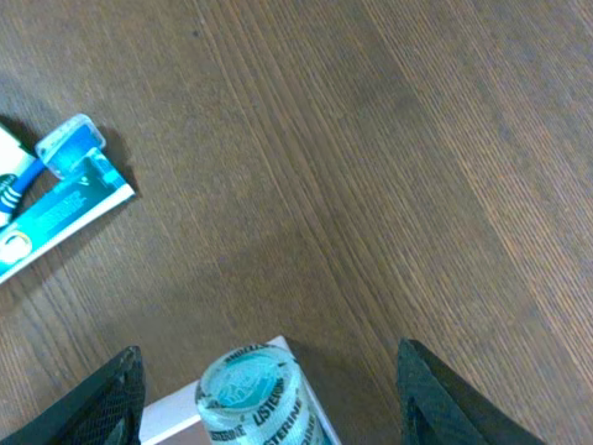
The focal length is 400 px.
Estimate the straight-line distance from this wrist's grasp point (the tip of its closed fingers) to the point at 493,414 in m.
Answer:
0.050

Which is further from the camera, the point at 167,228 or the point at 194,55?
the point at 194,55

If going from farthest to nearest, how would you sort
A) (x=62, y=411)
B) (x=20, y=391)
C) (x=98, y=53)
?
(x=98, y=53) > (x=20, y=391) > (x=62, y=411)

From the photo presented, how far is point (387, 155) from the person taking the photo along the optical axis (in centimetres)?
25.8

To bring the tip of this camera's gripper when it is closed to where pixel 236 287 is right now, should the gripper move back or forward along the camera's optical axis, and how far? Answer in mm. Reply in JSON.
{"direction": "forward", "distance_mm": 140}

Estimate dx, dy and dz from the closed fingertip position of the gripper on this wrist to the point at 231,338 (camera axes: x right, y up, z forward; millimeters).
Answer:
(-28, -32, 134)

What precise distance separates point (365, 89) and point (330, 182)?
0.219ft

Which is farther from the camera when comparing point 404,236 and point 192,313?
point 404,236

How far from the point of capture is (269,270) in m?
0.238

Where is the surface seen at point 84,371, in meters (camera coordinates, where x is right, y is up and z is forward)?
(-0.121, -0.085, 0.217)

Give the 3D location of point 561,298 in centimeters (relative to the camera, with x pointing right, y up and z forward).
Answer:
(15.5, -4.5, 25.2)

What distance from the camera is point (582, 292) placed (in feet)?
0.833

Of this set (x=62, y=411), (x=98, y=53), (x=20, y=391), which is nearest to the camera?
(x=62, y=411)

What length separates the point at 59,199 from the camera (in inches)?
8.51

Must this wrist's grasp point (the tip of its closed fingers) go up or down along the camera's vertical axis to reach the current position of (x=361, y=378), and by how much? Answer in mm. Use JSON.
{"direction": "down", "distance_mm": 54}

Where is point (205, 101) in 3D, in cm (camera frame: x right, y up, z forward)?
(-5.8, 7.7, 25.2)

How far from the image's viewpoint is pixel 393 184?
0.835 ft

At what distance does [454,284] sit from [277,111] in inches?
5.92

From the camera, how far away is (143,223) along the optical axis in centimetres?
23.4

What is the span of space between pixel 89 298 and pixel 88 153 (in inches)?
3.35

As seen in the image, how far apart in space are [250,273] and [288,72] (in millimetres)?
132

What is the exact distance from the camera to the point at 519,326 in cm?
24.6

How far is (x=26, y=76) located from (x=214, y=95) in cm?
12.4

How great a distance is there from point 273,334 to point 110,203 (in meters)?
0.123

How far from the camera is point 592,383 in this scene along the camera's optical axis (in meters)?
0.244

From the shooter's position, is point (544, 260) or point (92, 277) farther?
point (544, 260)

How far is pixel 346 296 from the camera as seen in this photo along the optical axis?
0.786 feet
